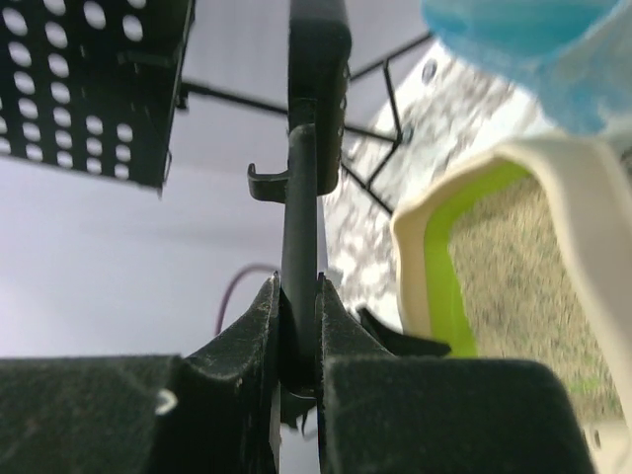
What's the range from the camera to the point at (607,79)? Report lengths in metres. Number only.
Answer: 0.223
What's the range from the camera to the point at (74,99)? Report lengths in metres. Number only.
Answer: 0.535
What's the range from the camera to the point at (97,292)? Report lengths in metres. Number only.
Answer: 0.830
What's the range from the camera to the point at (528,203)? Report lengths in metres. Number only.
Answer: 0.489
